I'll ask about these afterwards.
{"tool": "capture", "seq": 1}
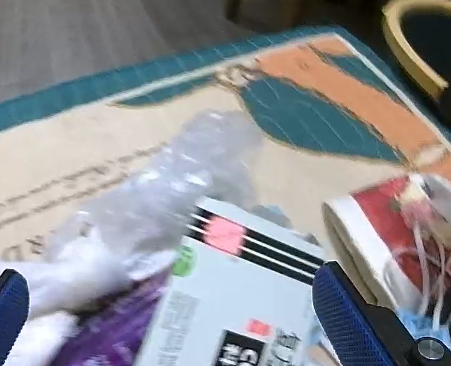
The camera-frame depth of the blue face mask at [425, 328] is 170 mm.
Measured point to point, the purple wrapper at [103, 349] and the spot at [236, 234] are 82 mm apart.
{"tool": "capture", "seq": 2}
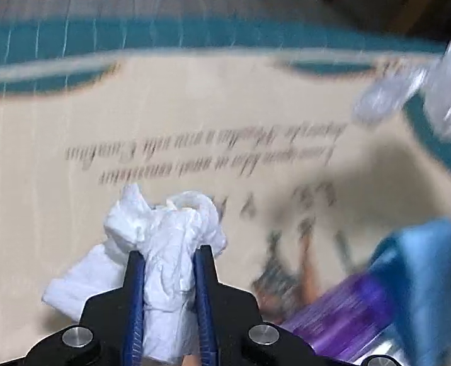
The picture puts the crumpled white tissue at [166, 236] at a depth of 119 mm.
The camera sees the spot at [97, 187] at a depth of 184 mm.
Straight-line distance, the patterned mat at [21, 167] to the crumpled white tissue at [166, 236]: 106 mm.
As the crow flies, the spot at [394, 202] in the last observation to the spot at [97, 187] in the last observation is 174 mm.
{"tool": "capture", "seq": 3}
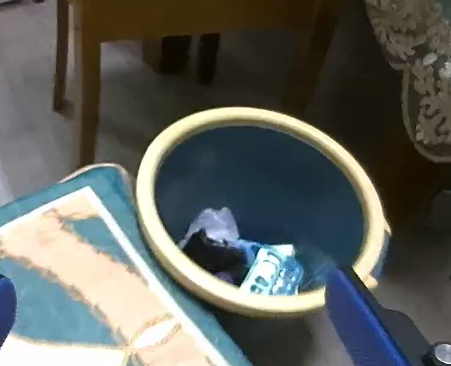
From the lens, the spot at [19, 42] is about 976 mm away.
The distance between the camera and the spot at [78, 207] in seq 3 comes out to 362 mm.
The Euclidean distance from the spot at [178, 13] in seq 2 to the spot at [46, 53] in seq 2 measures 469 mm.
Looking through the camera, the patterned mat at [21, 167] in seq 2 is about 178 mm away.
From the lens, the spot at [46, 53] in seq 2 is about 214 mm away.
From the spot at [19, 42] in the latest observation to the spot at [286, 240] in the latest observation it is 950 mm.
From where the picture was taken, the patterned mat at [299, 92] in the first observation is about 319 mm away.
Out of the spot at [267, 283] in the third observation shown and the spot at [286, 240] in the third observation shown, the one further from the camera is the spot at [286, 240] in the third observation shown.
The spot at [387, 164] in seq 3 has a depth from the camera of 546 mm.
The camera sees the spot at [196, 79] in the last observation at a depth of 971 mm.
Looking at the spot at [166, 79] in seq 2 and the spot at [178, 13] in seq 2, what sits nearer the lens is the spot at [166, 79] in seq 2.
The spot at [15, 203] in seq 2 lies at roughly 168 mm from the camera.
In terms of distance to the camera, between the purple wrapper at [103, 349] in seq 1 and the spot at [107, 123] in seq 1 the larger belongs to the spot at [107, 123] in seq 1.
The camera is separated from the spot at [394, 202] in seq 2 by 226 mm.
